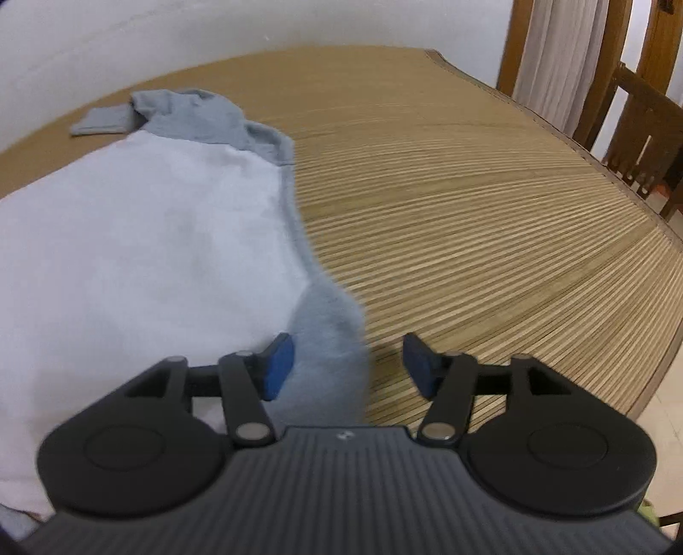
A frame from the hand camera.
Operator: Estimate the camera's range to the spot at (208,506).
Robot: 3.7cm
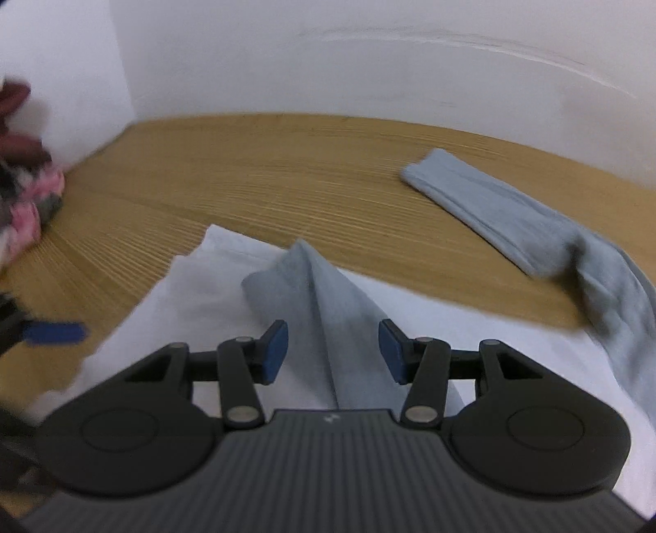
Operator: Estimate the camera's range to the spot at (470,477).
Robot: 4.1cm
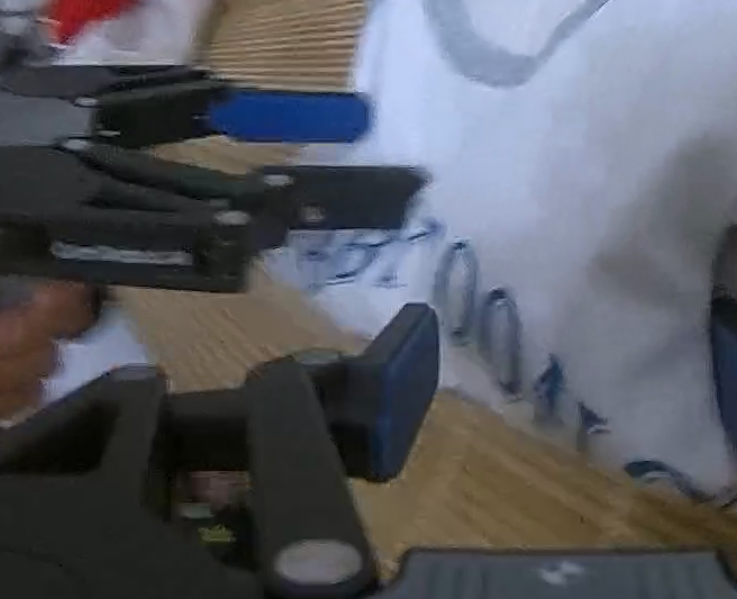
Operator: Estimate the camera's range to the spot at (11,517).
Robot: 7.2cm
